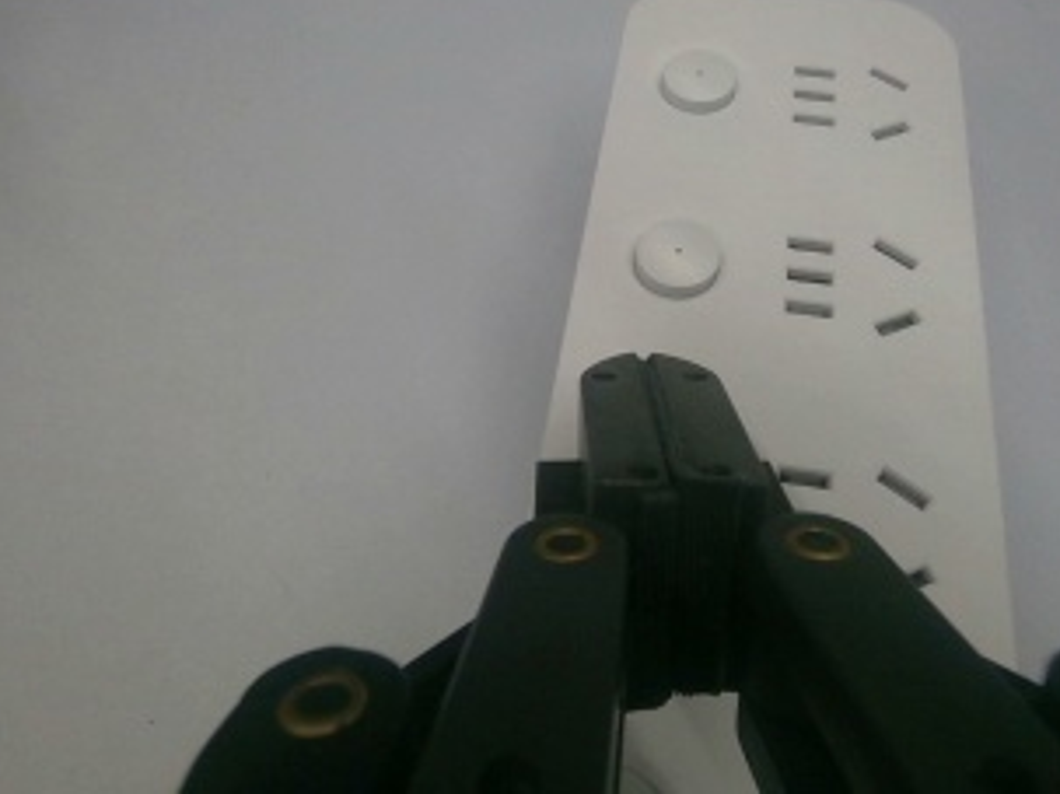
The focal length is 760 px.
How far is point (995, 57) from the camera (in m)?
0.20
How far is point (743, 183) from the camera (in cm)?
13.7
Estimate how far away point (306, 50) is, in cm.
20.1
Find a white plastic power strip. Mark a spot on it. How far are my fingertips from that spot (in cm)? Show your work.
Where the fingertips would meet: pixel (618, 418), depth ≈ 11.2 cm
White plastic power strip: pixel (778, 250), depth ≈ 13.0 cm
Ahead = object depth - fingertip depth = 13.0 - 11.2 = 1.8 cm
Right of the fingertips ≈ 2.9 cm
Down from the fingertips ≈ -2.8 cm
Total distance = √(ahead² + right² + down²) = √(1.8² + 2.9² + (-2.8)²) = 4.4 cm
